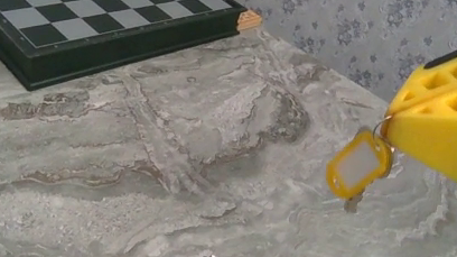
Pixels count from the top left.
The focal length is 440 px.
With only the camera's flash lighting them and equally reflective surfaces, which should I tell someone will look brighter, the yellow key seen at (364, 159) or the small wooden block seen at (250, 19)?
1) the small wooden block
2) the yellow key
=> 2
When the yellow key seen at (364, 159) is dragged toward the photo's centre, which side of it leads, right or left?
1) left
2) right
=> 1
